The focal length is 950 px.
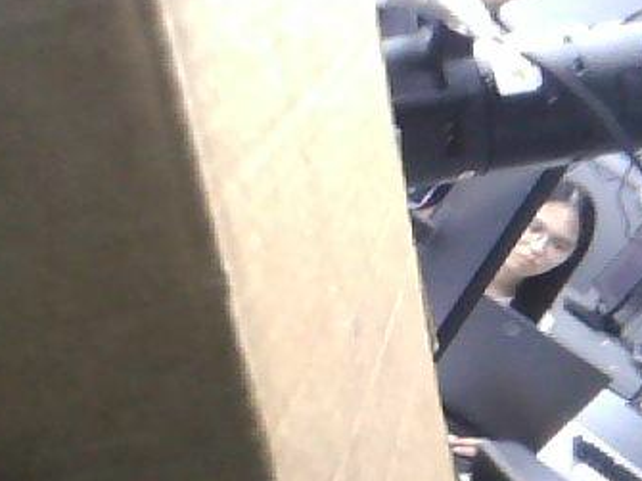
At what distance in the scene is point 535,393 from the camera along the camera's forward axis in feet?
3.65

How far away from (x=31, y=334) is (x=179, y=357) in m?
0.02

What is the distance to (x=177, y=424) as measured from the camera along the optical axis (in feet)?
0.36

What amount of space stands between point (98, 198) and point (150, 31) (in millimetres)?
19

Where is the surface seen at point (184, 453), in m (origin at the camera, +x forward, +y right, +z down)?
(0.110, -0.016, 0.025)

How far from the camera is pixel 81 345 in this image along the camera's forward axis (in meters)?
0.11

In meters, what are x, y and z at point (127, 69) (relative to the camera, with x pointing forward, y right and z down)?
(0.096, -0.020, -0.017)

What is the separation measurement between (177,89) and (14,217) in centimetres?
2.3

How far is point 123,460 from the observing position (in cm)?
11.1

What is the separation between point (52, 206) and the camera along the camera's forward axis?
0.331ft

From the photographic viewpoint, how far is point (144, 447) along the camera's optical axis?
0.361 ft

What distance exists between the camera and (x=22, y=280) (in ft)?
0.34

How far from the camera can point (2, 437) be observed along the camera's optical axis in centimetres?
11.1

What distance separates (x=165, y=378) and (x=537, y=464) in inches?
1.71

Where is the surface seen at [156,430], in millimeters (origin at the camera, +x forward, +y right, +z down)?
(109, -19, 22)

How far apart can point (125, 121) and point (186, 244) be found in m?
0.01

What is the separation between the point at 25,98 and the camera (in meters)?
0.10
